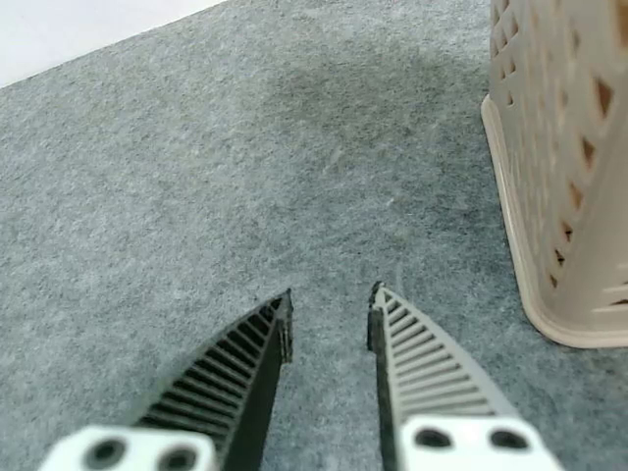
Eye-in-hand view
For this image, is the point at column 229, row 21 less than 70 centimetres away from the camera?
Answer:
yes
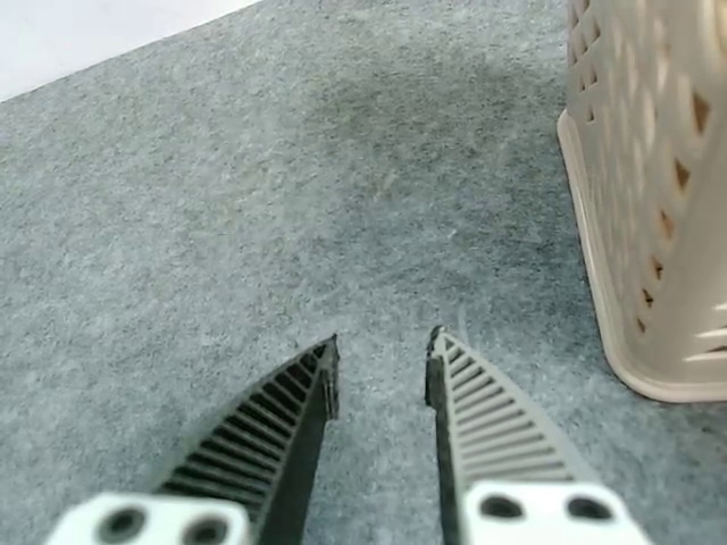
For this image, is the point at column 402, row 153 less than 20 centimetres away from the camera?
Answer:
no
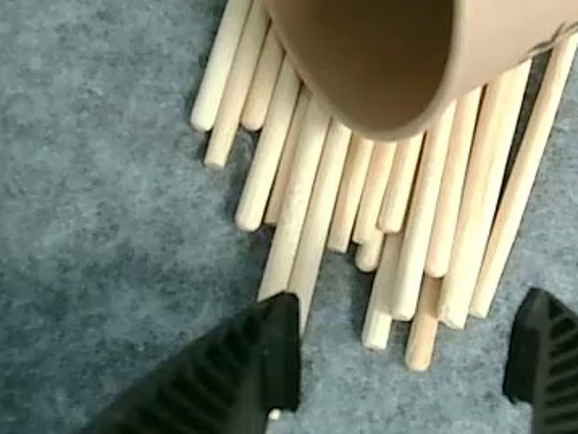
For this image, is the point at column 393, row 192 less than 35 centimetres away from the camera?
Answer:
yes
